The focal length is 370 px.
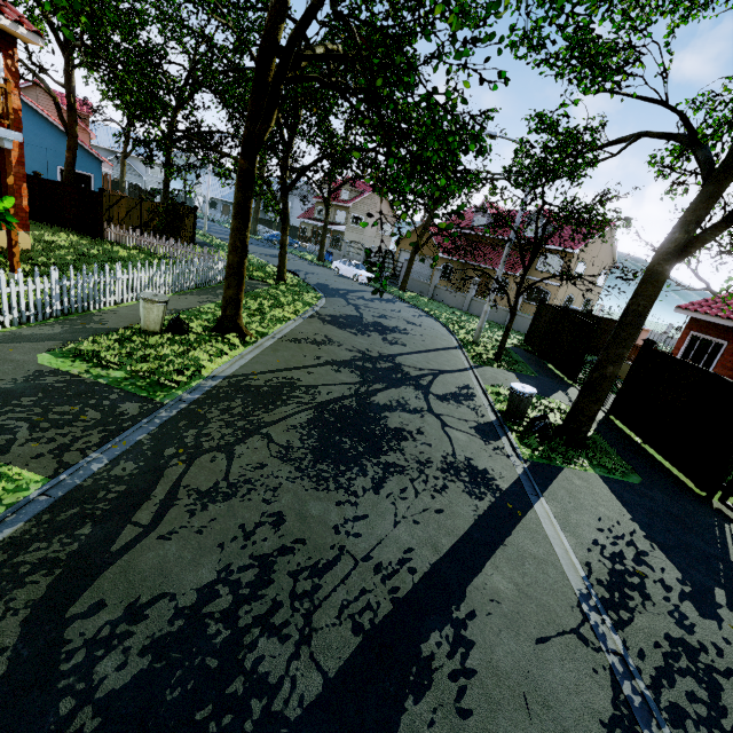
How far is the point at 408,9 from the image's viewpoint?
9883 mm

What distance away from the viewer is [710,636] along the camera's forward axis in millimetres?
4609

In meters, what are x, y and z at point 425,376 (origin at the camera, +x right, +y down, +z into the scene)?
(1.88, 0.31, 11.66)

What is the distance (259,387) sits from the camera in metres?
8.21

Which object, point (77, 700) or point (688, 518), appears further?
point (688, 518)

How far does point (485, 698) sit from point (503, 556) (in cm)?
197

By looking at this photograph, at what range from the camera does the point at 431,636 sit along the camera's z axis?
384 cm

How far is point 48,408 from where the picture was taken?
571 centimetres

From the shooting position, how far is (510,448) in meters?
8.39

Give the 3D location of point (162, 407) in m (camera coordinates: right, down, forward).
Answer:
(-3.70, 0.74, 6.63)

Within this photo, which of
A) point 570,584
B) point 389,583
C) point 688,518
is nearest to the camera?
point 389,583

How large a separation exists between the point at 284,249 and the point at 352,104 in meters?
13.1

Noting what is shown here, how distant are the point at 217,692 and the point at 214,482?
8.45 feet

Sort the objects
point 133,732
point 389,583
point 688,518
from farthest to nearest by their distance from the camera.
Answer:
1. point 688,518
2. point 389,583
3. point 133,732

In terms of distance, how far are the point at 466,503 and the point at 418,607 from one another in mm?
2289

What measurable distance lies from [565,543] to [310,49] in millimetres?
12150

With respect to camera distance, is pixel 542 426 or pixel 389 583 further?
pixel 542 426

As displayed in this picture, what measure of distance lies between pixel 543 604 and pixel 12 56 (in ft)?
63.0

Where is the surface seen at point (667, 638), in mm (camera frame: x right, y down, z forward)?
(3669, 3320, 4473)

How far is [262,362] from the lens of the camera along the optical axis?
962cm

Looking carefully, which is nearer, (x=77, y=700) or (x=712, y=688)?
(x=77, y=700)

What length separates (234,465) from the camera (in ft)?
18.3

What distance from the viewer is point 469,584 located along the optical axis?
4562 mm
